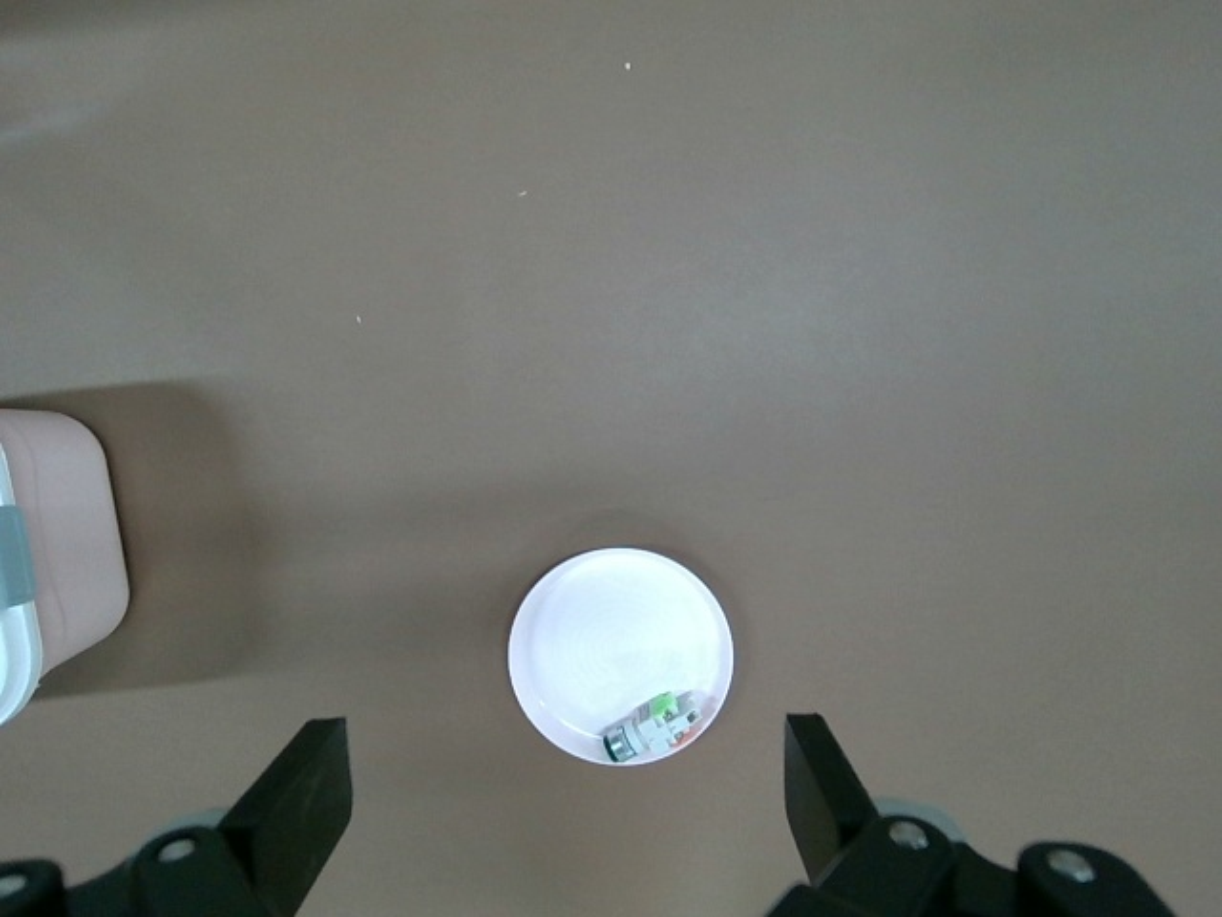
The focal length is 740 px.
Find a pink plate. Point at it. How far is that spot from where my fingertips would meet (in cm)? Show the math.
Where the fingertips would meet: pixel (567, 730), depth ≈ 16.4 cm
Pink plate: pixel (592, 642), depth ≈ 61.6 cm
Forward = object depth − fingertip depth = 61.6 − 16.4 = 45.2 cm
Right of the fingertips ≈ -0.8 cm
Down from the fingertips ≈ 9.1 cm
Total distance = √(forward² + right² + down²) = √(45.2² + (-0.8)² + 9.1²) = 46.1 cm
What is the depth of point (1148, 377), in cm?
59.3
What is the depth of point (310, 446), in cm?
61.2
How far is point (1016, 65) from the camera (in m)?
0.573
